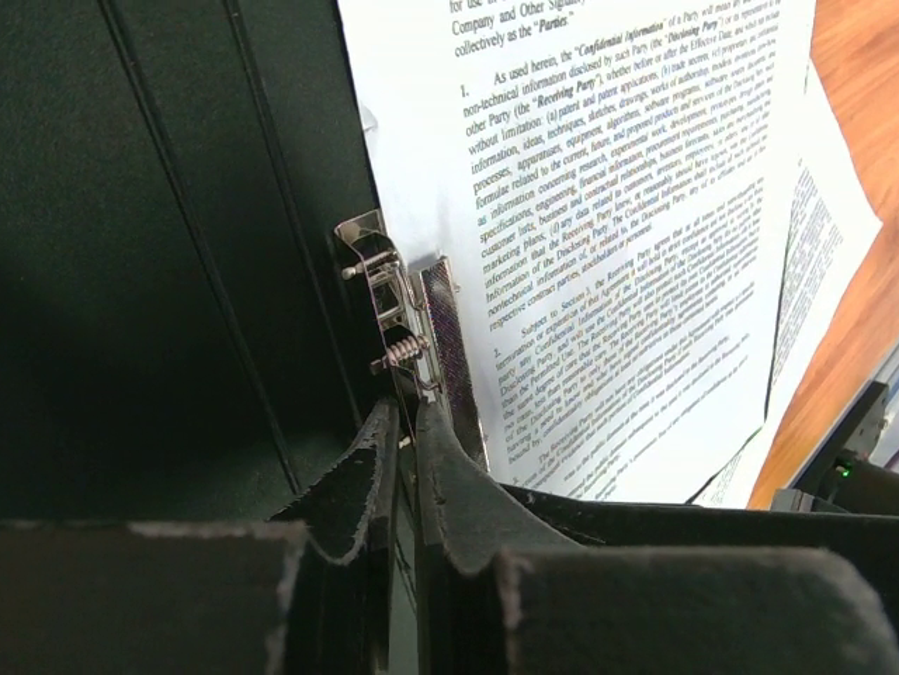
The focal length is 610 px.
Question: How much space is there between your fingertips and the clip at (x=402, y=304)?
Answer: I'd put it at 2.7 cm.

